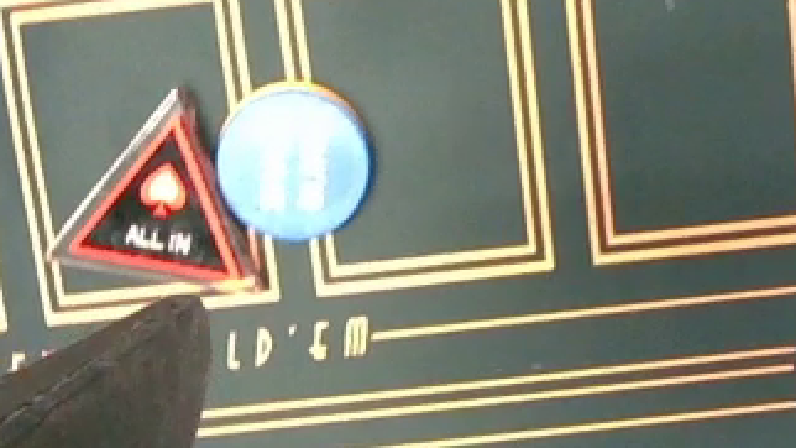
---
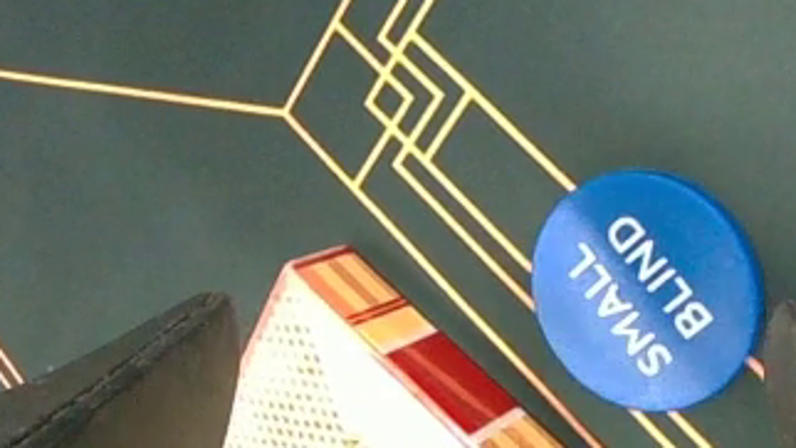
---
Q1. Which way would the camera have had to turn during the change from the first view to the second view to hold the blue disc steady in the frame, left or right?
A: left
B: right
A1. B: right

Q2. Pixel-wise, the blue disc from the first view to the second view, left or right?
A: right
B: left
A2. A: right

